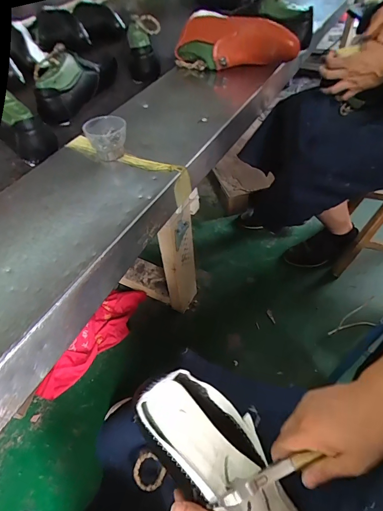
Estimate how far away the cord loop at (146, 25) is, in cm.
78.3
